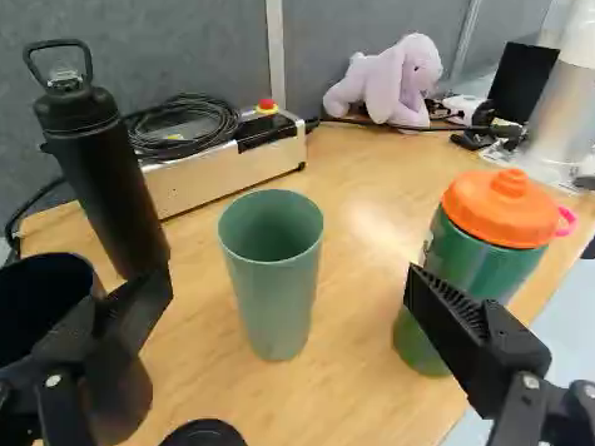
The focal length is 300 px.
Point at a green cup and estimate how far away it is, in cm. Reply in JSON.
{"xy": [271, 229], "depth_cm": 29.9}
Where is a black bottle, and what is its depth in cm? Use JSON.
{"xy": [79, 117], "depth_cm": 27.5}
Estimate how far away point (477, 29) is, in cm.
115.5
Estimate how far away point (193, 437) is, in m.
0.257
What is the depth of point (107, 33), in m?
0.487
